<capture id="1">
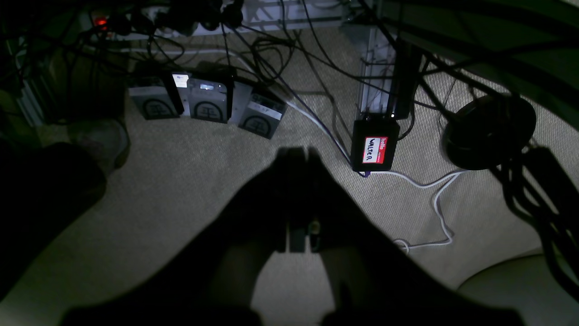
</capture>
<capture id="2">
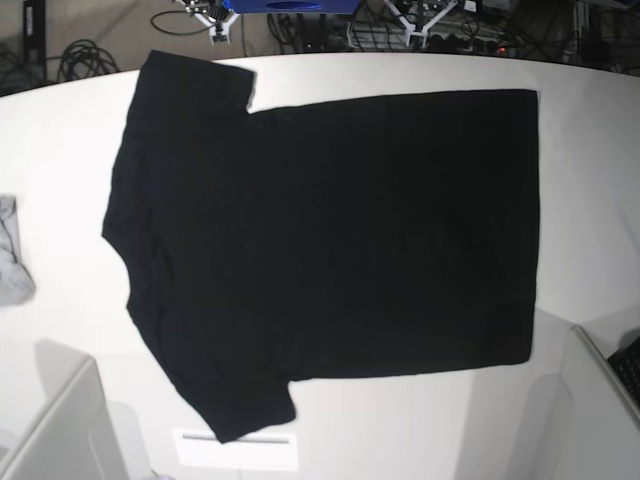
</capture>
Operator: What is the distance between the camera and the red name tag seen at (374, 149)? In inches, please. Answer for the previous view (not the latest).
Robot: 22.8
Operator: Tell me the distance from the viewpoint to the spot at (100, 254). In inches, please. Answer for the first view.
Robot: 41.3
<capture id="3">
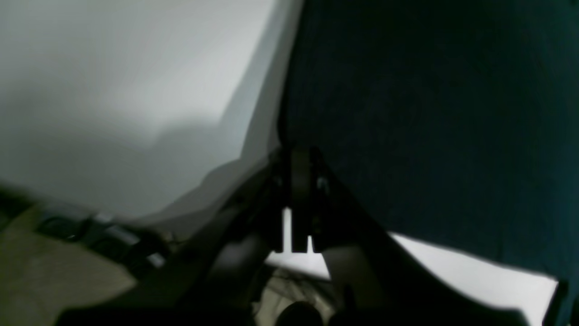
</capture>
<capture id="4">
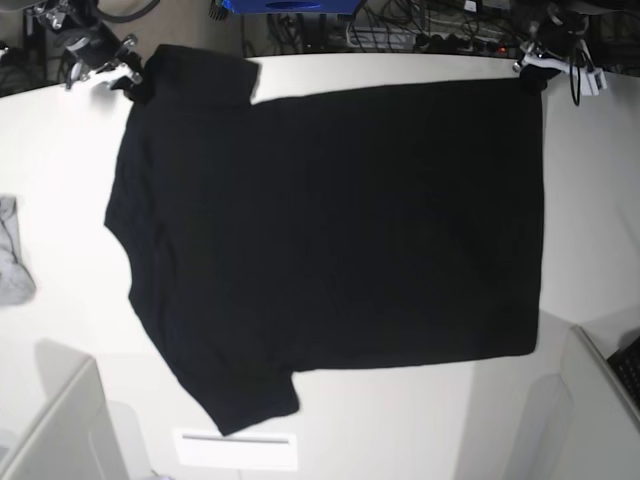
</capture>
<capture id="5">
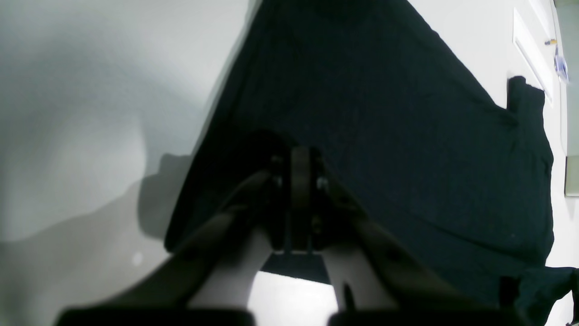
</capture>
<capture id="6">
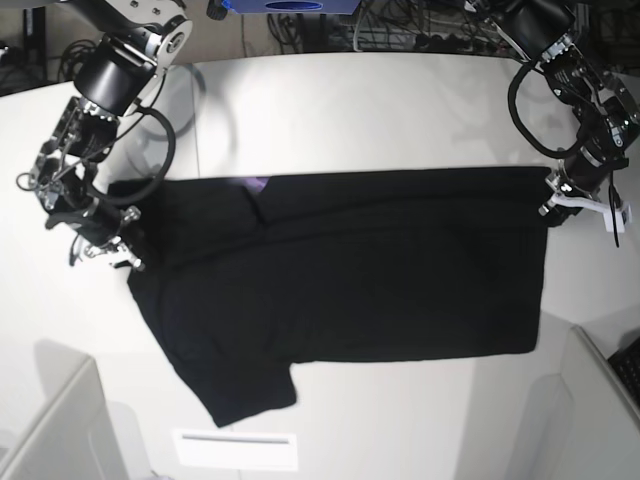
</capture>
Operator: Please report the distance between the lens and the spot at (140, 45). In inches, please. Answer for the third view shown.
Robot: 3.9
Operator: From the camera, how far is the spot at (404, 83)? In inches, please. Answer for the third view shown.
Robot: 5.6
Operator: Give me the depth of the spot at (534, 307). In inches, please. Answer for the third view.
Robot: 7.9
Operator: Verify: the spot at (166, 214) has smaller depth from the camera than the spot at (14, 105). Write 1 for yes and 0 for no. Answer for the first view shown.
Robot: 0
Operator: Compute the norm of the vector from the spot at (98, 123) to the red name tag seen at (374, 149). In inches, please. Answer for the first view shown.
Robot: 27.2
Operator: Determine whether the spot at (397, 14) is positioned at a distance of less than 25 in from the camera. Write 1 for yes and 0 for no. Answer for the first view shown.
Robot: 1
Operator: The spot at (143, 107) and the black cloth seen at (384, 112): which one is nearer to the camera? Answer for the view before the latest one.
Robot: spot at (143, 107)
